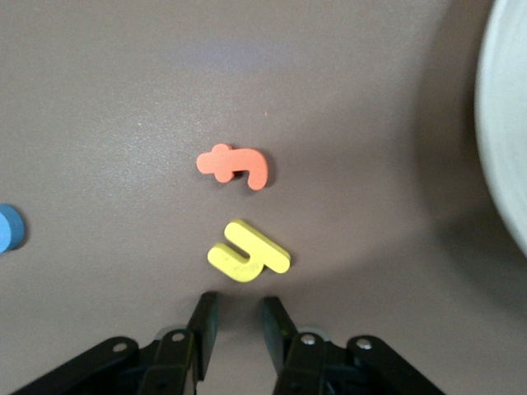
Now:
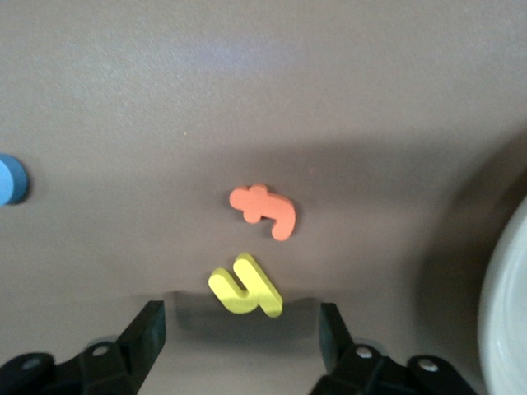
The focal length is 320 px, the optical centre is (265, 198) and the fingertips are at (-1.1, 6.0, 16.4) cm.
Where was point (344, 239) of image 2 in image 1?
[324, 167]
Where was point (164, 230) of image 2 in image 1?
[152, 224]
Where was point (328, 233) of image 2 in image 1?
[306, 167]
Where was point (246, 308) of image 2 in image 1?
[254, 273]
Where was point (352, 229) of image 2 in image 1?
[328, 155]
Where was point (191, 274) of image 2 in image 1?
[193, 259]
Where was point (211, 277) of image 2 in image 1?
[209, 253]
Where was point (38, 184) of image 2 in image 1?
[34, 223]
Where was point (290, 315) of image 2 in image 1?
[302, 267]
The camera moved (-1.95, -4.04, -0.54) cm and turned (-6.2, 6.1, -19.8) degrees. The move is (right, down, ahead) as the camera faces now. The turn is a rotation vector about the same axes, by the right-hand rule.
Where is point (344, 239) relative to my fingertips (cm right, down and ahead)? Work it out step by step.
Same point in image 1: (324, 167)
Lens distortion: small
Without the rotation = (324, 167) rotated by (6.2, -6.1, 19.8) degrees = (303, 149)
Parallax in y = 149 - 239 = -90 px
Pixels from centre = 149 - 198 = -49 px
Depth = (focal length · move down - pixels from centre · move ahead) / parallax = (320 · (-4.04) - (-49) · (-0.54)) / (-90) = (-1292.8 - 26.46) / (-90) = -1319.26 / (-90) = 14.7 cm
Right of the camera = (x - centre x) · depth / focal length = (344 - 265) · 14.7 / 320 = 3.6 cm
Down from the camera = (y - centre y) · depth / focal length = (239 - 198) · 14.7 / 320 = 1.9 cm
Offset = (right, down, depth) - fingertips = (3.6, 1.9, 14.7) - (-1.1, 6.0, 16.4) = (4.7, -4.1, -1.7) cm
Between the fingers? no
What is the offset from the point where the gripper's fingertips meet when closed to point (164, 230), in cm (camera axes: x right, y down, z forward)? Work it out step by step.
Same point in image 1: (152, 224)
Lens distortion: small
Without the rotation = (152, 224) rotated by (6.2, -6.1, 19.8) degrees = (116, 143)
Parallax in y = 143 - 230 = -87 px
Pixels from centre = 143 - 198 = -55 px
Depth = (focal length · move down - pixels from centre · move ahead) / parallax = (320 · (-4.04) - (-55) · (-0.54)) / (-87) = (-1292.8 - 29.7) / (-87) = -1322.5 / (-87) = 15.2 cm
Right of the camera = (x - centre x) · depth / focal length = (164 - 265) · 15.2 / 320 = -4.8 cm
Down from the camera = (y - centre y) · depth / focal length = (230 - 198) · 15.2 / 320 = 1.5 cm
Offset = (right, down, depth) - fingertips = (-4.8, 1.5, 15.2) - (-1.1, 6.0, 16.4) = (-3.7, -4.5, -1.2) cm
Between the fingers? no
